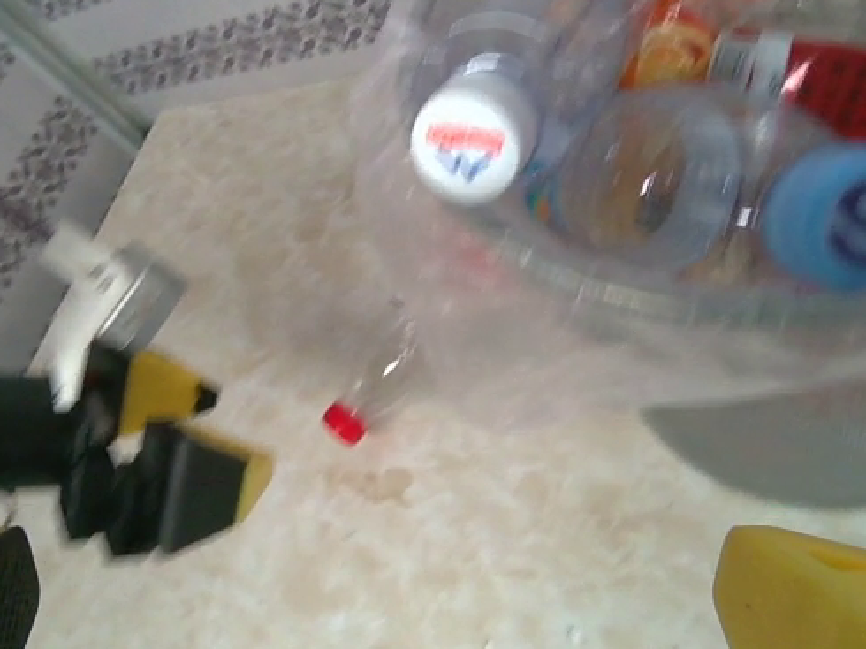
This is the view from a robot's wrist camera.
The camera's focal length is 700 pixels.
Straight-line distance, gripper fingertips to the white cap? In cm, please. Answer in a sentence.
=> Measured at the fingertips, my distance to the white cap is 12 cm.
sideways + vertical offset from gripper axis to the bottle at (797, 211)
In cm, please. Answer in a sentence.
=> The alignment correction needed for the bottle at (797, 211) in the gripper frame is 10 cm to the right and 2 cm up.
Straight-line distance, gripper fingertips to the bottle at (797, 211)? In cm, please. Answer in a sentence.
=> Measured at the fingertips, my distance to the bottle at (797, 211) is 13 cm.
